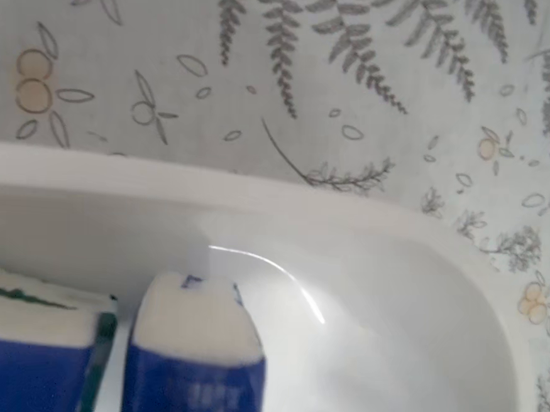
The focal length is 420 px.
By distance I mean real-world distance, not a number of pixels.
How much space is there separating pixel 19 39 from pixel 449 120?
0.485ft

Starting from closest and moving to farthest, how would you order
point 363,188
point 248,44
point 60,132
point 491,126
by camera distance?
1. point 60,132
2. point 248,44
3. point 363,188
4. point 491,126

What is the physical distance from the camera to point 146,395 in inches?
2.70

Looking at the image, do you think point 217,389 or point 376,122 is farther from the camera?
point 376,122

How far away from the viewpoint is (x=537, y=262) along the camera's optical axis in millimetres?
200

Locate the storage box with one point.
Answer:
(400, 290)

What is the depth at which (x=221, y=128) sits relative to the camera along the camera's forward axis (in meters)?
0.14

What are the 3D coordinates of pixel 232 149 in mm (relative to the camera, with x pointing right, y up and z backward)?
(-14, 17, -139)

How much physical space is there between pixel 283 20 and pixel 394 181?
0.07 m

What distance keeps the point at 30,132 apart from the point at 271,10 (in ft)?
0.27

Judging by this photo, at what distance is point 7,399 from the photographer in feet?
0.19

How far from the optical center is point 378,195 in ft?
0.54

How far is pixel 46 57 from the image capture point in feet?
0.37

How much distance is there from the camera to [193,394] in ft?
0.23

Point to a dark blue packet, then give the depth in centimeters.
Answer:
(190, 395), 7.0 centimeters

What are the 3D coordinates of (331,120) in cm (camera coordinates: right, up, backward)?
(1.7, 2.6, -15.4)

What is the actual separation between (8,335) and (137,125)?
78 mm

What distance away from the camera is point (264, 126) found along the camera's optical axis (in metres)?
0.14
